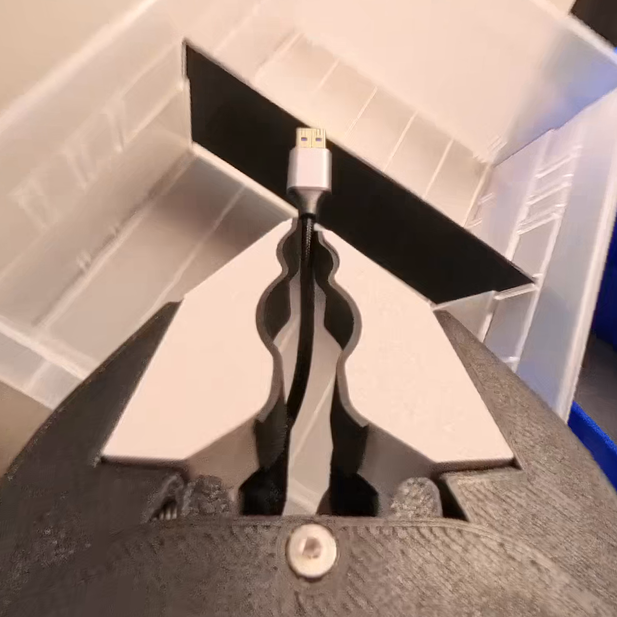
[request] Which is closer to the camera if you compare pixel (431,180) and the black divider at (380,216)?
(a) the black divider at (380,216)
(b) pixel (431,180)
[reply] a
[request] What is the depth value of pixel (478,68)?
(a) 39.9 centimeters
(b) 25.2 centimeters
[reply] b
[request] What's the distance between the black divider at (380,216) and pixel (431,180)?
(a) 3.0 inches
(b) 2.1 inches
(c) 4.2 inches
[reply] c
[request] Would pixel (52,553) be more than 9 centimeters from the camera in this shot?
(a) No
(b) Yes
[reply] a
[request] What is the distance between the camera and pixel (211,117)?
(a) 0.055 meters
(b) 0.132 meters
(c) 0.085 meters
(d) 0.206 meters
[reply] d
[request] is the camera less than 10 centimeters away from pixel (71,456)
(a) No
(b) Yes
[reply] b
